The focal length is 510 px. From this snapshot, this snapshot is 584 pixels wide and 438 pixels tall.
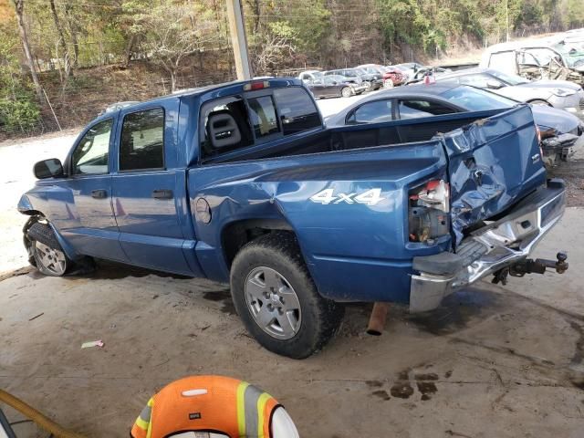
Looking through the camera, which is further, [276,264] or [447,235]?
[276,264]

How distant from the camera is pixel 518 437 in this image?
2.65 metres

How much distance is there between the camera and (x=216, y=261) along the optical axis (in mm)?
3840

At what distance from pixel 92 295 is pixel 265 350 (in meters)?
2.37

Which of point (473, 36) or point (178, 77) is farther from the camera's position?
point (473, 36)

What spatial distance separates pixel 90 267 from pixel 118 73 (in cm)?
3150

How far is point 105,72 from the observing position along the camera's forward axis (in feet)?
110

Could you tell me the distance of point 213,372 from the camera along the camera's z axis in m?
3.59

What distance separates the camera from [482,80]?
10.7 m

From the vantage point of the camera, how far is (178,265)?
4.20 meters

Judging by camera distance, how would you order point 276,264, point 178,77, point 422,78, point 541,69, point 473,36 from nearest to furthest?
point 276,264 → point 541,69 → point 422,78 → point 178,77 → point 473,36

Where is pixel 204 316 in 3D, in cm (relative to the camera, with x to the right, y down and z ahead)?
(-76, 85, 448)

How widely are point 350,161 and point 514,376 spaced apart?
1.68 m

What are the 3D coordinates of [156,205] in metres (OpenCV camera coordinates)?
(-1.08, -0.11, 4.07)

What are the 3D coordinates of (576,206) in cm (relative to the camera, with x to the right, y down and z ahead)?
(354, -15, 637)

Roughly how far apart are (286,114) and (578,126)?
17.9ft

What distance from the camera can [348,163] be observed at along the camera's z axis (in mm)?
2971

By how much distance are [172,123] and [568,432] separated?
321cm

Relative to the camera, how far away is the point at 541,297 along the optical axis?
414 cm

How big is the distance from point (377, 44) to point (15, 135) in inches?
1455

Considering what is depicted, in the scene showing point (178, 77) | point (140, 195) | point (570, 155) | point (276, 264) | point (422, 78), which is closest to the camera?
point (276, 264)

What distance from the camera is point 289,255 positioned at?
330 centimetres
